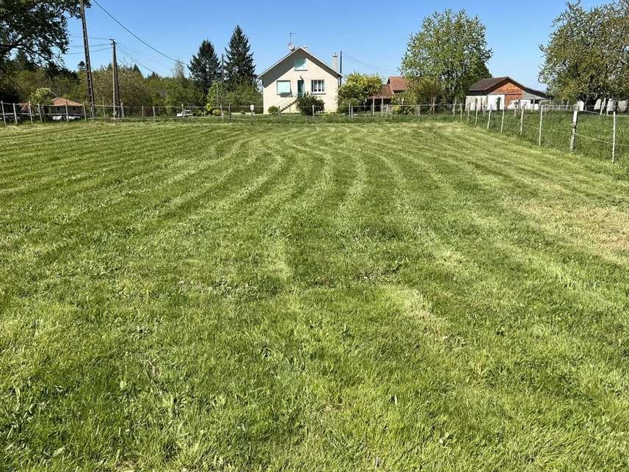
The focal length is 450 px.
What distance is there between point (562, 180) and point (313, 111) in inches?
1151

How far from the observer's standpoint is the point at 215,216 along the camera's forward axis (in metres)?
6.29

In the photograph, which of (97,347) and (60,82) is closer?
(97,347)

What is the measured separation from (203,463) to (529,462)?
1.52m

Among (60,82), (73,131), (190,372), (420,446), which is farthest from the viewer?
(60,82)

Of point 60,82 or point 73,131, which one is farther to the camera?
point 60,82

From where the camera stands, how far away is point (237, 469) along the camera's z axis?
1.99 meters

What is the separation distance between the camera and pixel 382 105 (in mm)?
46858

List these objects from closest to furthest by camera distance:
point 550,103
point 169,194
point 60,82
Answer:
point 169,194 < point 550,103 < point 60,82

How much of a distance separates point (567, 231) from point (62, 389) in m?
5.92

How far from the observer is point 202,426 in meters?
2.23

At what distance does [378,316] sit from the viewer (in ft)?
11.6

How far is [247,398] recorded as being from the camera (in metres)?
2.48

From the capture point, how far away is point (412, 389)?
261 centimetres

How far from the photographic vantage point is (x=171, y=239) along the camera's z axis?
206 inches

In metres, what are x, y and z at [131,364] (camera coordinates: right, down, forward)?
(-1.13, 0.79, 2.72)

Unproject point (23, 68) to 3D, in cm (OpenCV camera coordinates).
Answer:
(-2360, -1355, 3637)

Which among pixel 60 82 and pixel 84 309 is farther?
pixel 60 82

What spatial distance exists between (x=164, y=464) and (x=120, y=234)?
3878 mm

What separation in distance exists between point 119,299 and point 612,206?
7342 mm

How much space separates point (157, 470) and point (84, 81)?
2773 inches

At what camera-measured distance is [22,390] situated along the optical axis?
239 centimetres

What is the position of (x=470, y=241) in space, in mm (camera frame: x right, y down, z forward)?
(1857, 75, 5485)
